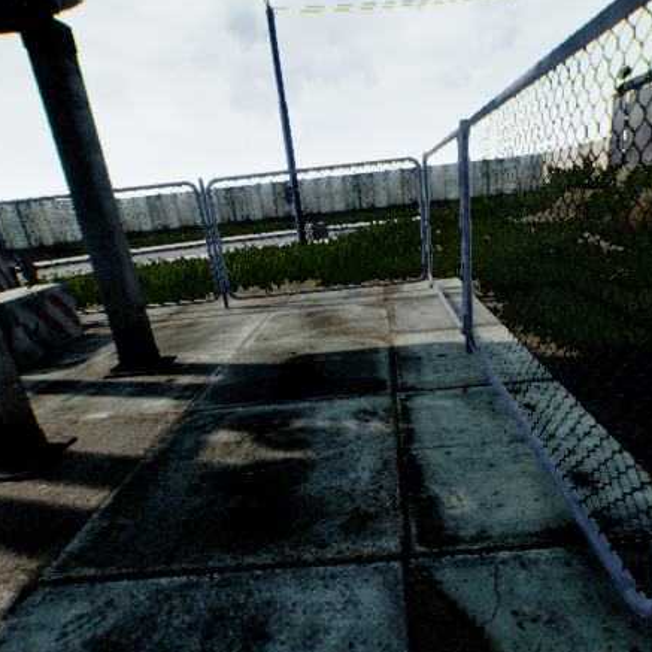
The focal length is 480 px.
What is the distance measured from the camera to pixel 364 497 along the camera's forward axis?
2.74 meters

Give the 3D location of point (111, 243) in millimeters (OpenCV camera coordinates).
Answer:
(-2239, -828, 5450)

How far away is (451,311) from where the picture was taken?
6.02 m

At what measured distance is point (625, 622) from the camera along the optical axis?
5.44 ft

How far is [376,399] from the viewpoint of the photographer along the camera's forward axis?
13.5 feet

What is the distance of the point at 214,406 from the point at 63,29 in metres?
3.85

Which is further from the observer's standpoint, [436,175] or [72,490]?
[436,175]

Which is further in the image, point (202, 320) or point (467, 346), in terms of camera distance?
point (202, 320)

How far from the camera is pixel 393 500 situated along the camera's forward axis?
2665mm

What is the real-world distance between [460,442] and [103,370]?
15.2ft

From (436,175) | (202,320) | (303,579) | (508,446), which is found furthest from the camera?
(436,175)

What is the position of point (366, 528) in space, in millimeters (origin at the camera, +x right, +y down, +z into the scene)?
(223, 1099, 2460)

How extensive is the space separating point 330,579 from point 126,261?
14.8 feet

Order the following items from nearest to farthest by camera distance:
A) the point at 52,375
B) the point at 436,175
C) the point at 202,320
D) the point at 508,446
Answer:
the point at 508,446
the point at 52,375
the point at 202,320
the point at 436,175

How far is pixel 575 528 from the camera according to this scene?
2.20 m

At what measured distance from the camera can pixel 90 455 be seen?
150 inches

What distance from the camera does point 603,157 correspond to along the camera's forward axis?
29.0 m

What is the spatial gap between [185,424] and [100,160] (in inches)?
120

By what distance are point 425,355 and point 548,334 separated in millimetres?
1695

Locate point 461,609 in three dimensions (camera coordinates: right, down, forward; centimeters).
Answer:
(58, 120, 185)

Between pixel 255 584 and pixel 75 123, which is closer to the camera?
pixel 255 584

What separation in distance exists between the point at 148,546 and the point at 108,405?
258cm

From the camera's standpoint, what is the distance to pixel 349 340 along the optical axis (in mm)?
5975
